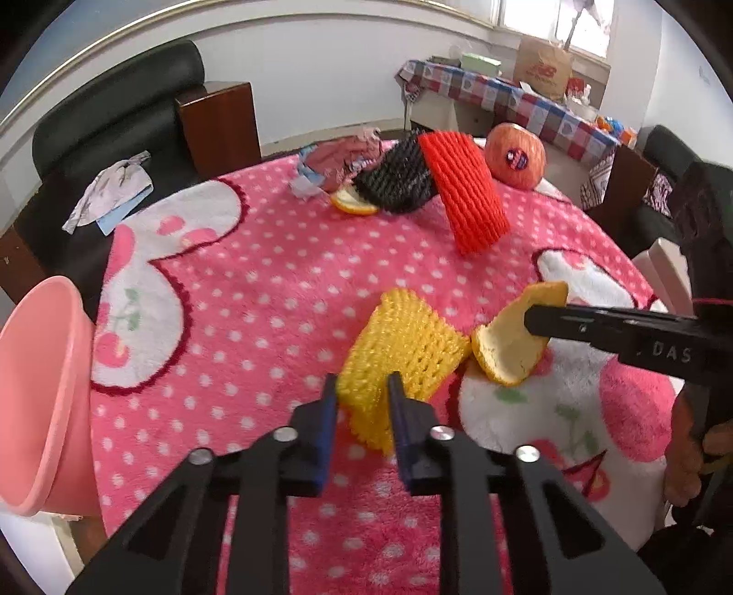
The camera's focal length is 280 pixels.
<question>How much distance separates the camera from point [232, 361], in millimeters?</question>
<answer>148 millimeters</answer>
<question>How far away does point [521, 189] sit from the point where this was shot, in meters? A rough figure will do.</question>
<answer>0.27 meters</answer>
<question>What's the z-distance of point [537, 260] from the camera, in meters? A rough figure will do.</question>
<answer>0.21 meters</answer>
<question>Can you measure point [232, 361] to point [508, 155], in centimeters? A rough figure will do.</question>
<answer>32 centimeters</answer>
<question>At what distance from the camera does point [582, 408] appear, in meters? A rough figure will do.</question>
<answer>0.13 meters</answer>
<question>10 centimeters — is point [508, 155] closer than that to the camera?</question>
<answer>no</answer>
